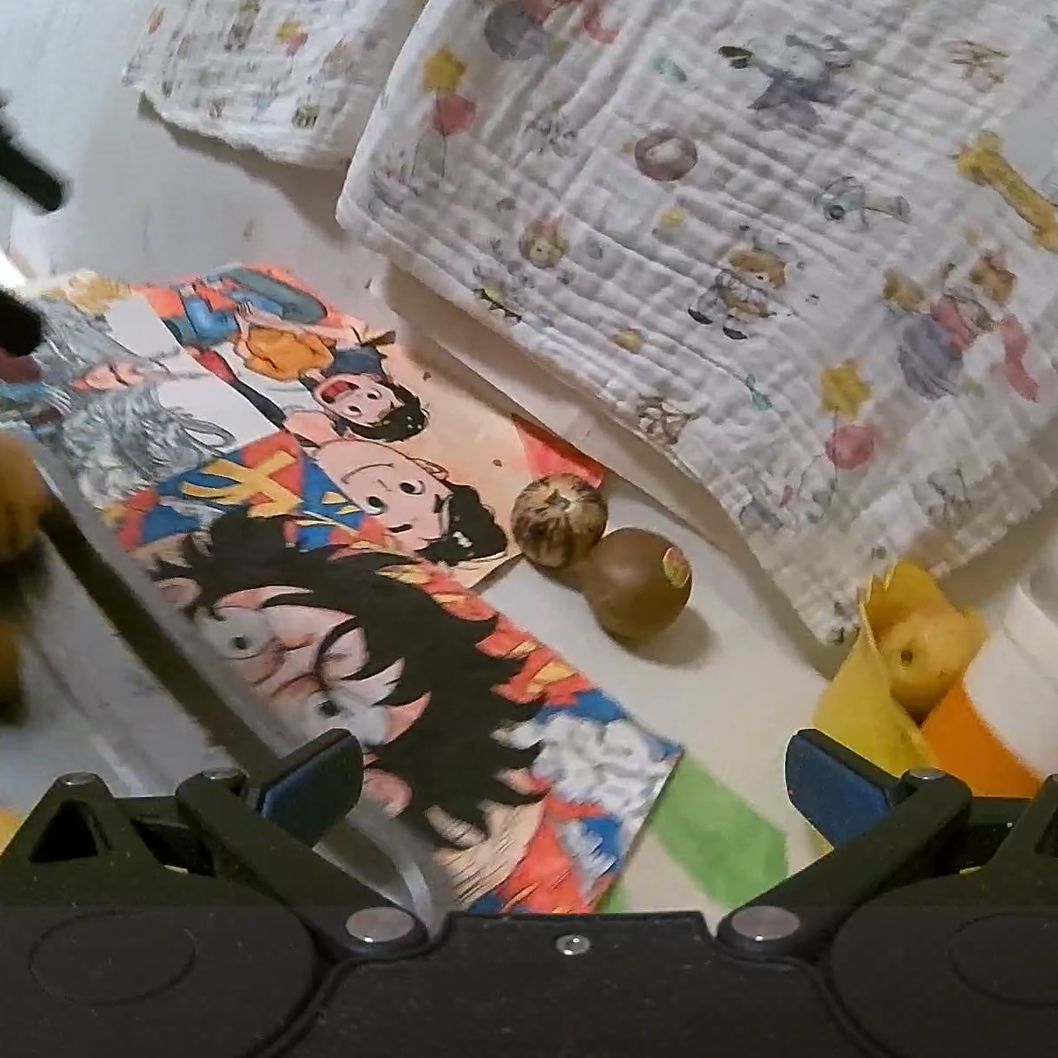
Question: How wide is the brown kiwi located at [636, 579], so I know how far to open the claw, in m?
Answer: ~0.054 m.

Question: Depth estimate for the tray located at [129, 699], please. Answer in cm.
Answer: ~18.7 cm.

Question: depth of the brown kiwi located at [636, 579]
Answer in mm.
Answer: ~322 mm.

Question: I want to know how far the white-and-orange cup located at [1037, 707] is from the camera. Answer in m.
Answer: ~0.207 m.

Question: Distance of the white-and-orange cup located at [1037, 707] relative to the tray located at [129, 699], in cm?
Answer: ~33.6 cm.

